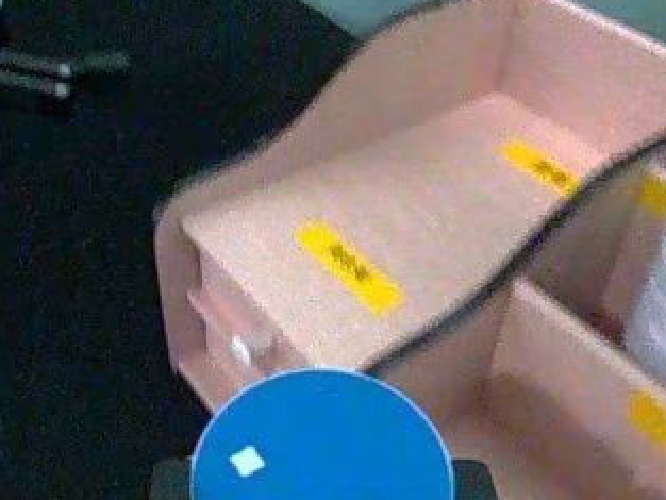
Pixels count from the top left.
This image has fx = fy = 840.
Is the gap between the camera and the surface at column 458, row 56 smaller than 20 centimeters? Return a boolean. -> false
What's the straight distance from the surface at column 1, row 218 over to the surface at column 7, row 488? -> 17.0 centimeters
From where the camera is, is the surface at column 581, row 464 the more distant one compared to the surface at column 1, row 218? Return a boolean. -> false
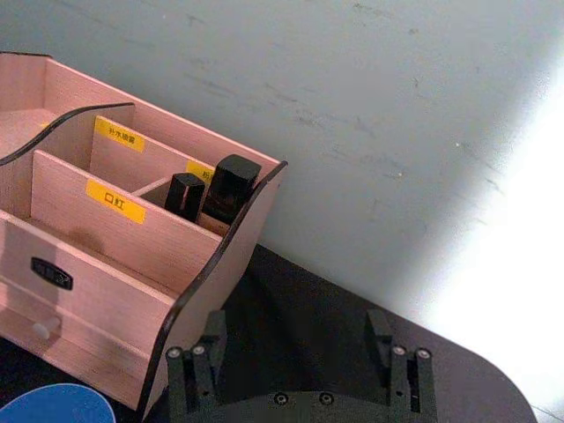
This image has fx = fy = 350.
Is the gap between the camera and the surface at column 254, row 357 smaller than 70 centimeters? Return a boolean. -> true
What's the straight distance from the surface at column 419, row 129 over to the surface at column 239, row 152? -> 18.7 centimeters
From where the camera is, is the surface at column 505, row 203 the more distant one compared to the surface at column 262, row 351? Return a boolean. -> true
